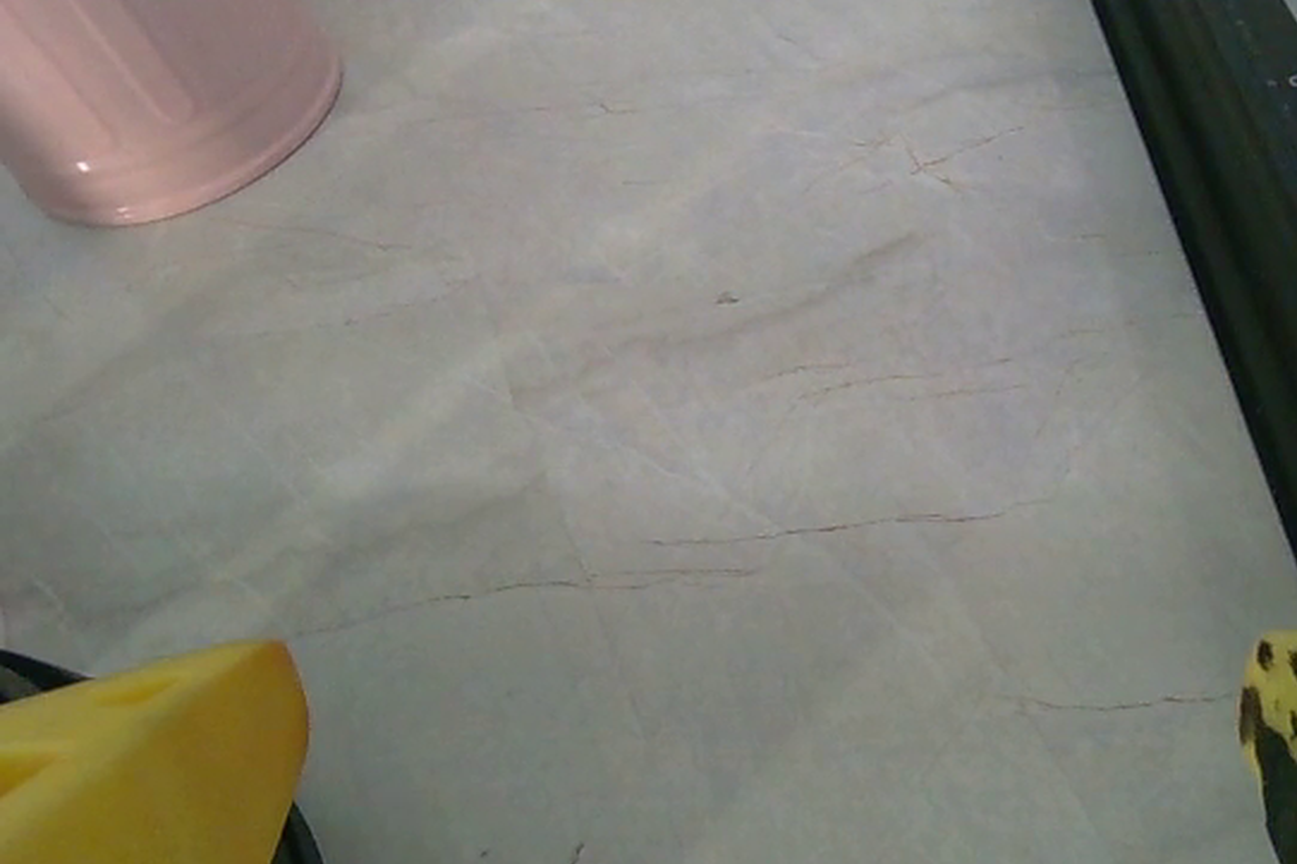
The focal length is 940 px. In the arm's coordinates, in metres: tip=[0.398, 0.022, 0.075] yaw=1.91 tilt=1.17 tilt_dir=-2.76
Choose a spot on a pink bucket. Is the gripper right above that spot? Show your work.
Pink bucket: pixel (144, 20)
Where the gripper would land: (806, 835)
Error right in the image ≈ -0.143 m
Error up in the image ≈ 0.160 m
Image right, in the arm's axes = (cos(yaw), sin(yaw)) = (cos(1.91), sin(1.91)) = (-0.333, 0.943)
Image up, in the arm's axes = (-sin(yaw), cos(yaw)) = (-0.943, -0.333)
Move = error right × image right + error up × image up = -0.143 × (-0.333, 0.943) + 0.160 × (-0.943, -0.333) = (-0.103, -0.188) m
Target = tip + move = (0.398, 0.022) + (-0.103, -0.188) = (0.295, -0.166) m
Length of the move = √((-0.103)² + (-0.188)²) = 0.214 m
Lined up (within 0.02 m)? 0.214 ≥ 0.02, so no
